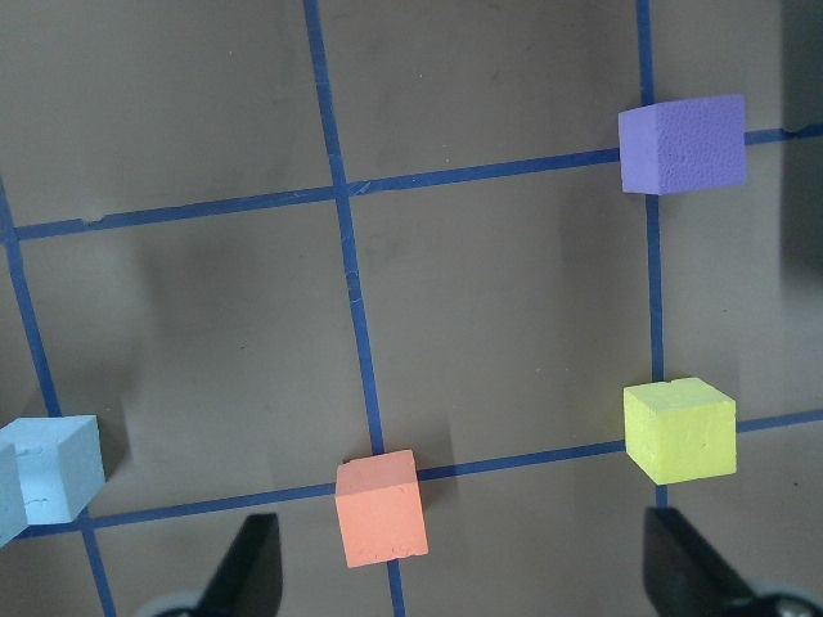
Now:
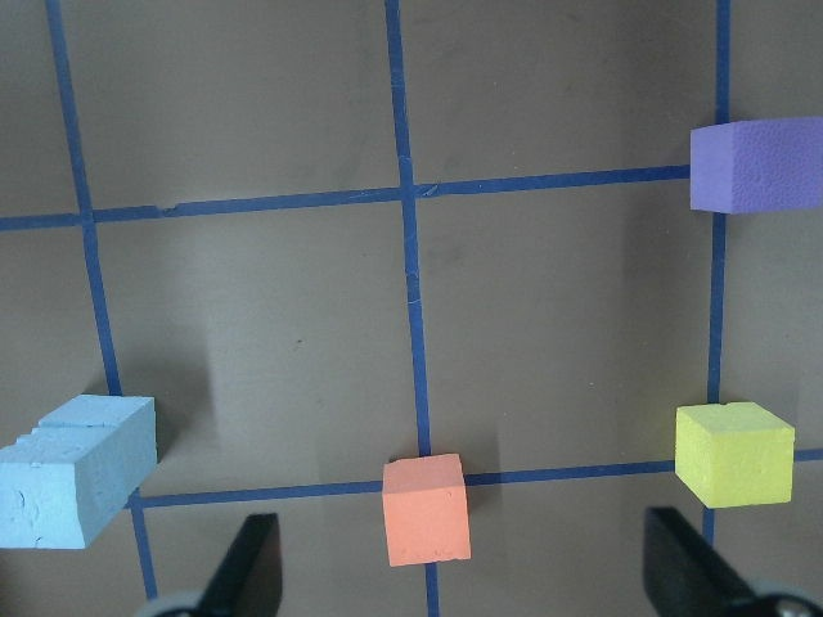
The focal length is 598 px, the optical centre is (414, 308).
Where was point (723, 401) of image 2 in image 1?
[667, 379]
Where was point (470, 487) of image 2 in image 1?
[424, 482]
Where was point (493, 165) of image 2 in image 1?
[425, 158]
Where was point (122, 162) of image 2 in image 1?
[42, 176]
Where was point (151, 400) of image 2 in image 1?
[92, 418]
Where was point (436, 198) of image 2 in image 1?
[370, 195]
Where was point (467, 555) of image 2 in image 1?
[424, 551]
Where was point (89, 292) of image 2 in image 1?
[18, 312]
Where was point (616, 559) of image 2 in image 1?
[575, 541]
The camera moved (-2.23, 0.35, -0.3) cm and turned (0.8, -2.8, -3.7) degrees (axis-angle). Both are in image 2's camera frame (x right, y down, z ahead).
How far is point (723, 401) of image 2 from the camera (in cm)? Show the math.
Match in image 1: (667, 379)
Lens distortion: small
With the camera's turn undone = (667, 379) rotated by (-0.8, 2.8, 3.7) degrees = (697, 407)
Shift in x = 697 - 723 = -26 px
Pixels from centre = 697 - 414 = 283 px
Depth = (focal length × move right - pixels from centre × move ahead) / shift = (598 × (-2.23) - 283 × (-0.3)) / (-26) = (-1333.54 - (-84.9)) / (-26) = -1248.64 / (-26) = 48.0 cm
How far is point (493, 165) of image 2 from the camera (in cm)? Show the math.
Match in image 1: (425, 158)
Lens distortion: small
With the camera's turn undone = (425, 158) rotated by (-0.8, 2.8, 3.7) degrees = (464, 168)
Shift in x = 464 - 493 = -29 px
Pixels from centre = 464 - 414 = 50 px
Depth = (focal length × move right - pixels from centre × move ahead) / shift = (598 × (-2.23) - 50 × (-0.3)) / (-29) = (-1333.54 - (-15)) / (-29) = -1318.54 / (-29) = 45.5 cm
